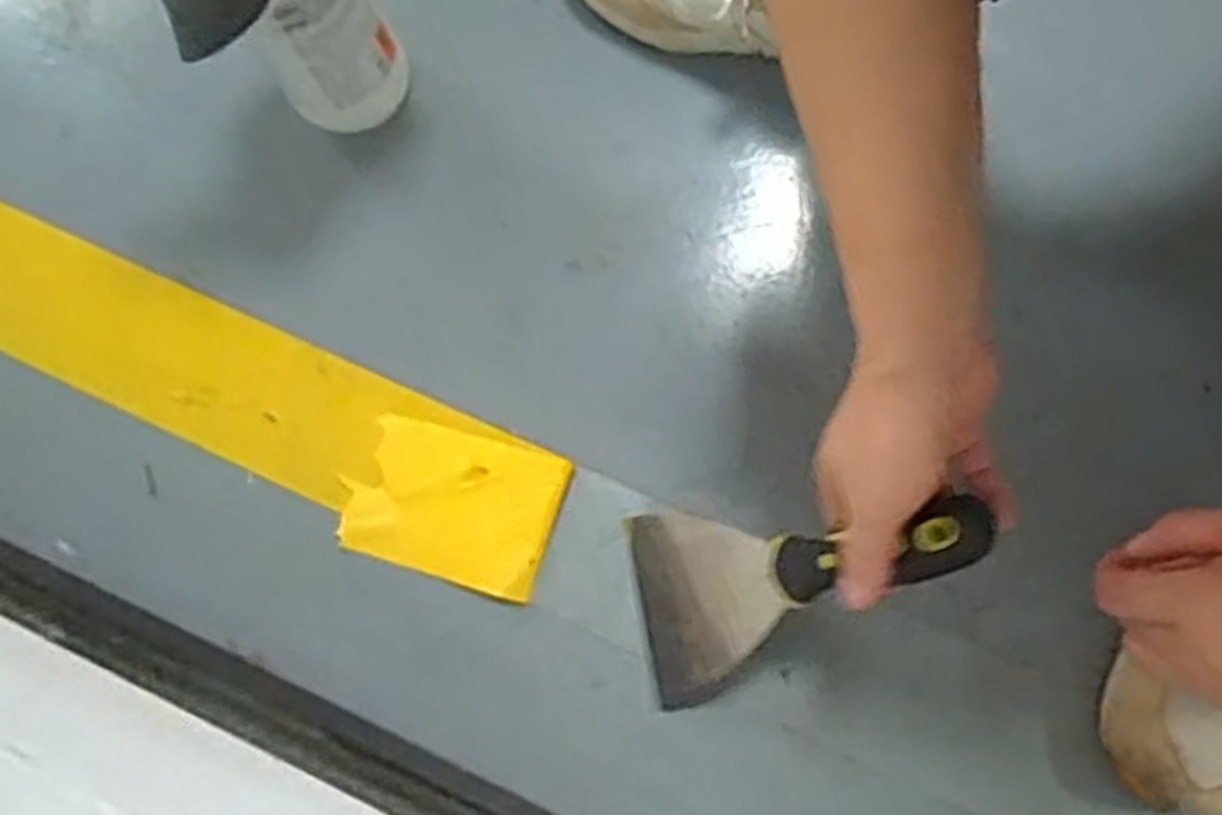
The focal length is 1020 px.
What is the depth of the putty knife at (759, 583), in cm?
47.5
